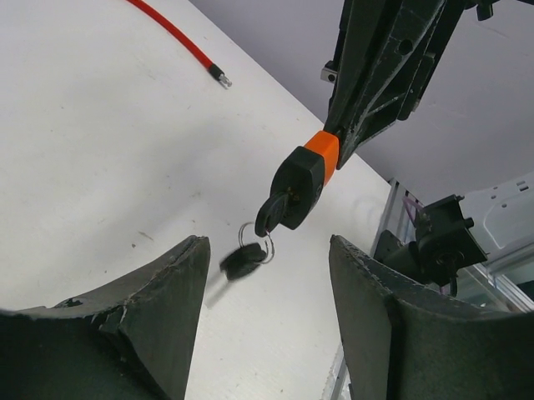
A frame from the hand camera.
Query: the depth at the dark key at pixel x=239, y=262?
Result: 354 mm
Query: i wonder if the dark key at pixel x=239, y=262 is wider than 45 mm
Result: no
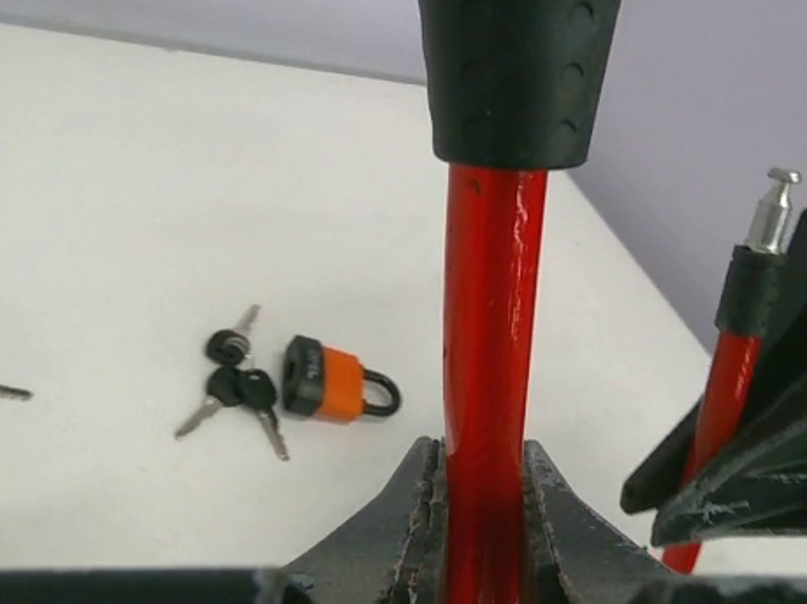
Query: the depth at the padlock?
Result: 382 mm
